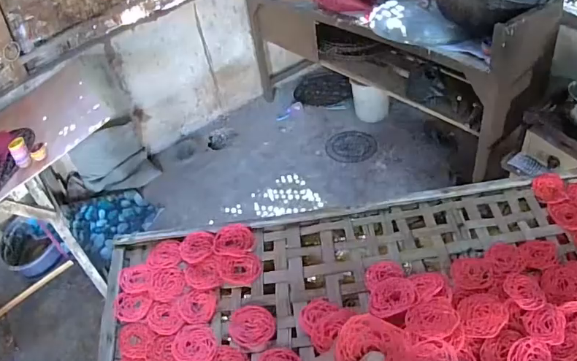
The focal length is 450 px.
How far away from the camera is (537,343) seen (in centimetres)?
48.1

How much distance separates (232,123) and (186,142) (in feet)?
0.901

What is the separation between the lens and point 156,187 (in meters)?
2.175

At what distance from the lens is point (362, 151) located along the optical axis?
2.123 metres

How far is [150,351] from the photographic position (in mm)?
591

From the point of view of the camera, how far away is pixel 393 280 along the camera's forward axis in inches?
23.91

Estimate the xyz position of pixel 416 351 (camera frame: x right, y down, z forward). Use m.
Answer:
(0.109, 0.151, 0.363)

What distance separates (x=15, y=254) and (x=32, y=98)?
2.278 ft

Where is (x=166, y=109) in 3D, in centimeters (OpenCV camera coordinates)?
(-63.9, -35.9, 224.3)

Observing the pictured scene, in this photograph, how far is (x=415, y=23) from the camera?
61.14 inches

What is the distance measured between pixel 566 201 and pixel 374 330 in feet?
1.656

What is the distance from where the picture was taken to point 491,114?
137.8 cm

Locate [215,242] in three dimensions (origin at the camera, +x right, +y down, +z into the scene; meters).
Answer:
(-0.120, 0.100, 0.717)

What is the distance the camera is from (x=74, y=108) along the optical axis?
1.465 meters

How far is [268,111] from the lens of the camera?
244.8 cm

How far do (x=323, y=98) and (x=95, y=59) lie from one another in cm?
122.8
